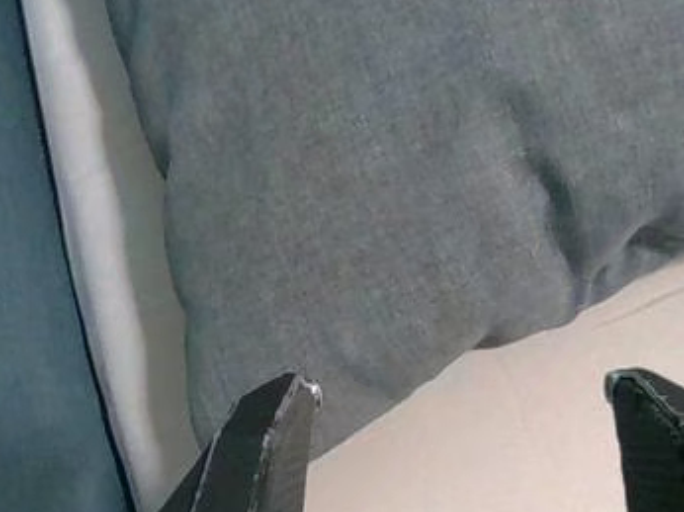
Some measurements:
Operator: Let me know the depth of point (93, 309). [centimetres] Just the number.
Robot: 37.5
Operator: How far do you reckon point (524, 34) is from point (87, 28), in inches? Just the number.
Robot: 10.1
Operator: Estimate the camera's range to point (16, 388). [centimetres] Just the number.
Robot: 31.0
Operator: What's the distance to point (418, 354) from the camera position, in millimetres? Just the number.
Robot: 254
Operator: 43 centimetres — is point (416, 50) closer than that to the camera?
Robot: Yep
